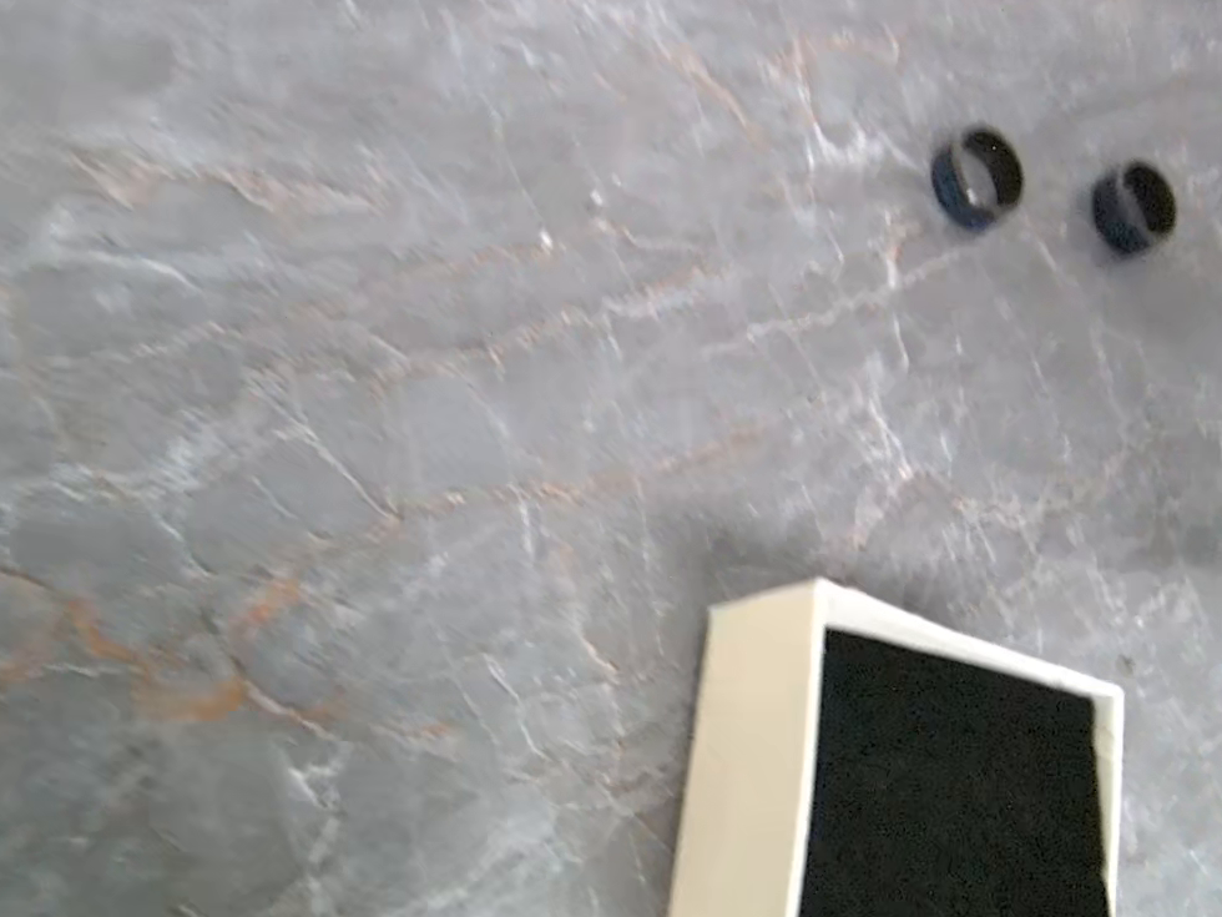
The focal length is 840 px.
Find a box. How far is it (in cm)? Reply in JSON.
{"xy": [902, 796], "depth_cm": 14.6}
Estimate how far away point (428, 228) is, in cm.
15.8
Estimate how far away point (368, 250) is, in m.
0.153
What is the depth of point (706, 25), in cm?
18.8
